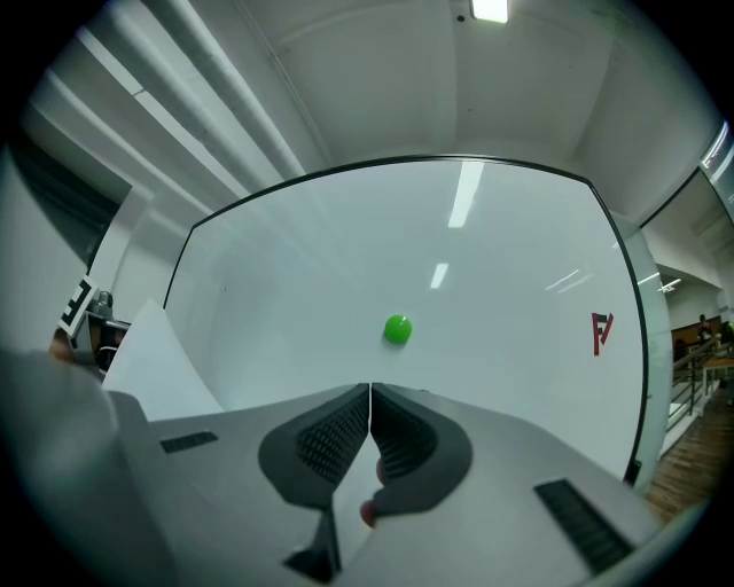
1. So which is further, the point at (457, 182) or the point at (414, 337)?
Probably the point at (457, 182).
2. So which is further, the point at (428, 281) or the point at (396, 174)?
Probably the point at (396, 174).
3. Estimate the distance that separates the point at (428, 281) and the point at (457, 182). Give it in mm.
Estimated: 186 mm.
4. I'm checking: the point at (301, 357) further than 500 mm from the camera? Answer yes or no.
no
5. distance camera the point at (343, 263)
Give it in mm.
The point at (343, 263) sits about 233 mm away.
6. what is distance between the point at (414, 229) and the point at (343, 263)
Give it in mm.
I'd say 107 mm.
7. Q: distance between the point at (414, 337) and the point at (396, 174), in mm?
About 272 mm, straight-line.
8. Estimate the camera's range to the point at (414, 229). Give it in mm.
I'd say 224 mm.
